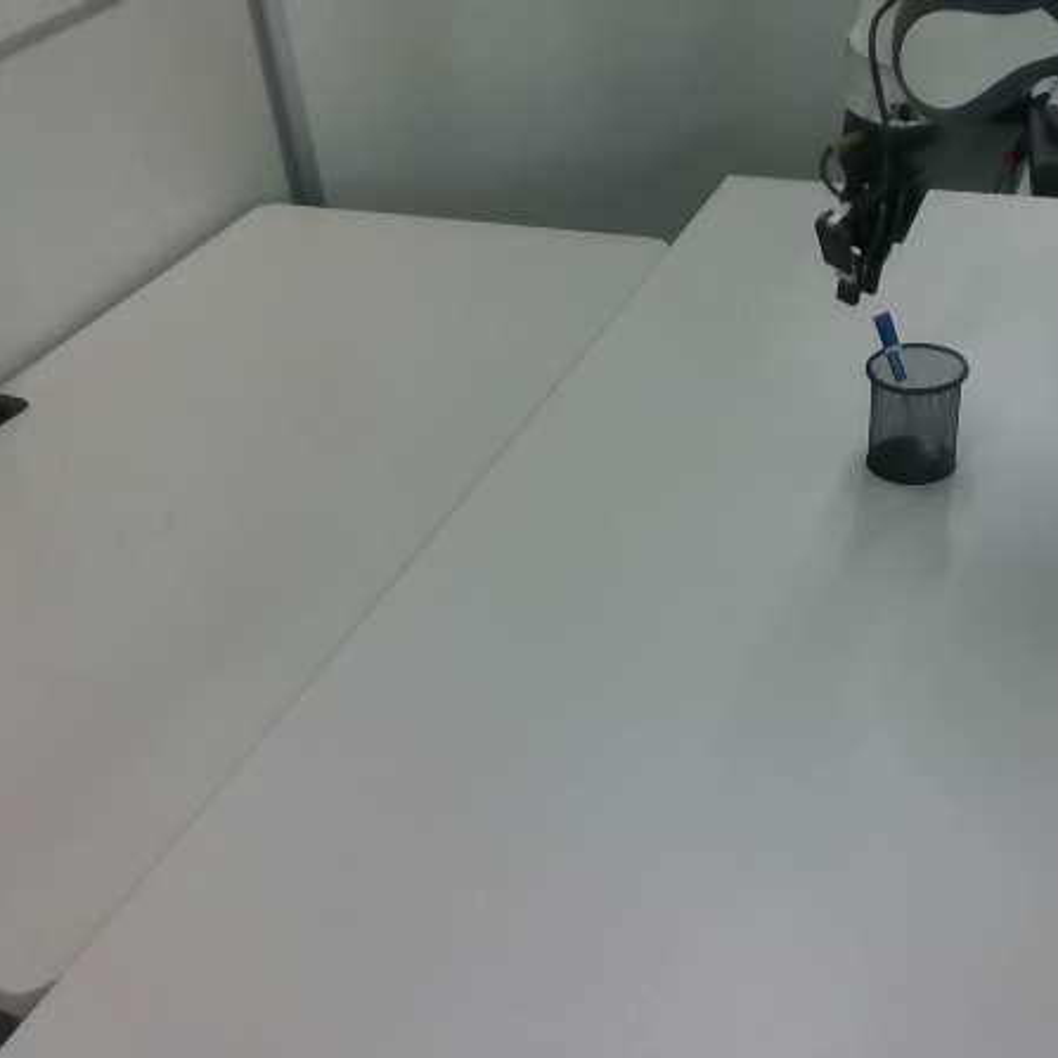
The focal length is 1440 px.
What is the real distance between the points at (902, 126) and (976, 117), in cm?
13.8
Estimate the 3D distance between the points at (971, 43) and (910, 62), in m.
0.047
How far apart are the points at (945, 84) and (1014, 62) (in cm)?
4.9
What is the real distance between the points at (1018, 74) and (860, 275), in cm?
30.7
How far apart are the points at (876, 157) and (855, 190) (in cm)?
3.6
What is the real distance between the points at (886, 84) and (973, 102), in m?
0.140
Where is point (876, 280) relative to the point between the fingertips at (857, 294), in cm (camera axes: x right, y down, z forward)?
1.6, -1.1, -0.8
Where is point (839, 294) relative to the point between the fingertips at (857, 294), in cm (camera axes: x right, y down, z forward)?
-2.0, 0.4, -2.0
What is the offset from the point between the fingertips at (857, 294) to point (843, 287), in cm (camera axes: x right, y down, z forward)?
-1.7, -0.1, -2.8
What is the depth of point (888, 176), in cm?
119.2
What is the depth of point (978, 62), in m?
0.990
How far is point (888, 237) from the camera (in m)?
1.273
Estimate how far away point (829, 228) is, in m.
1.214
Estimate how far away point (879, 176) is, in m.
1.193
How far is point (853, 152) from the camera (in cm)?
119.5
